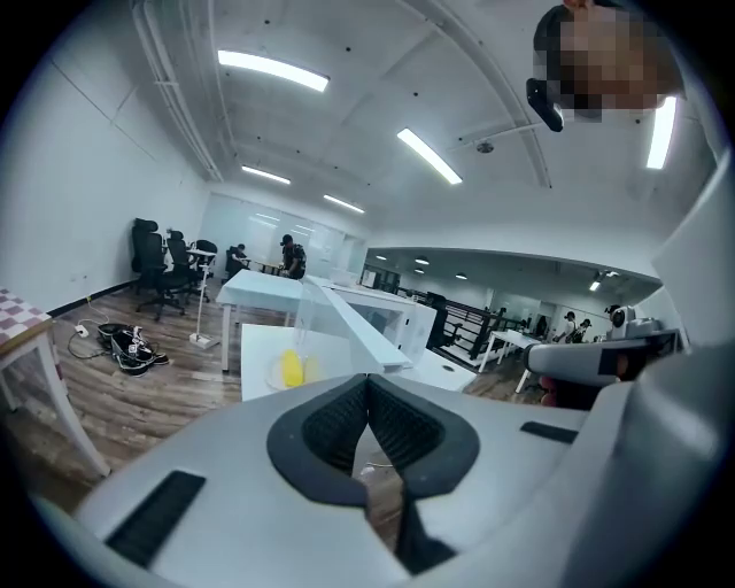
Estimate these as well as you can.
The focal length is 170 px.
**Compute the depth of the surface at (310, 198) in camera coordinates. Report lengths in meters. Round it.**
That's 5.0 meters.

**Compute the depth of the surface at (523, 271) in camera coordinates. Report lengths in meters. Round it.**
That's 3.3 meters.

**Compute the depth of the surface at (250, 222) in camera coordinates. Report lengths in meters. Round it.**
That's 4.3 meters.

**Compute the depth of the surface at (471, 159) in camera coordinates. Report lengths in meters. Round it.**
That's 2.4 meters.

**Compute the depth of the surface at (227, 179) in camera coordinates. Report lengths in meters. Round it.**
That's 3.7 meters.

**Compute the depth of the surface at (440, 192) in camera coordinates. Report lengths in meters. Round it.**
That's 3.7 meters.

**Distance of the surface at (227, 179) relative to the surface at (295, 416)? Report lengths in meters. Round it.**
About 6.3 meters.

